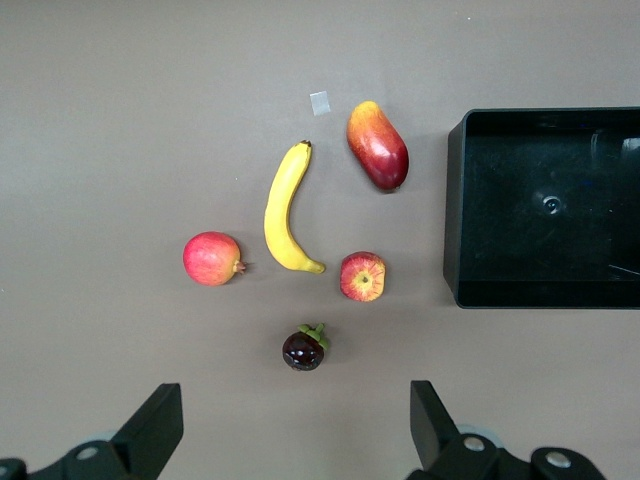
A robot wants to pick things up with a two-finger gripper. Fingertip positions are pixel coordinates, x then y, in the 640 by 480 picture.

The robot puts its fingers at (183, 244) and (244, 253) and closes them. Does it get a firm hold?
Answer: Yes

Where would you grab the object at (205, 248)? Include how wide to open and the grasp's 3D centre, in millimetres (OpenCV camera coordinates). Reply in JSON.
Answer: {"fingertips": [[195, 230], [231, 283]], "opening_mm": 90, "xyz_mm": [-155, 18, 550]}

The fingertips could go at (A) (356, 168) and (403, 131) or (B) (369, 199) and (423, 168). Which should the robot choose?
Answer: A

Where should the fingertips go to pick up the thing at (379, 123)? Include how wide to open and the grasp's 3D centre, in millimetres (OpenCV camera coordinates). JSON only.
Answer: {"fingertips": [[351, 164], [403, 129]], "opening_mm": 83, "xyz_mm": [74, -131, 524]}

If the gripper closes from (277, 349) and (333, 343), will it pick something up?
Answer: Yes

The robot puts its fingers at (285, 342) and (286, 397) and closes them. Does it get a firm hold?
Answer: No

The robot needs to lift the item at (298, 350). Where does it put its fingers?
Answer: [[277, 340], [332, 352]]

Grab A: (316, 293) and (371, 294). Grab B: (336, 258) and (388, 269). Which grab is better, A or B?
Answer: B

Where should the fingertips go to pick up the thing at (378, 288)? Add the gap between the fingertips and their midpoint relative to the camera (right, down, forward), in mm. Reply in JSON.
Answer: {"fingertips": [[333, 272], [389, 275]], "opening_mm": 78, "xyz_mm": [53, 41, 545]}

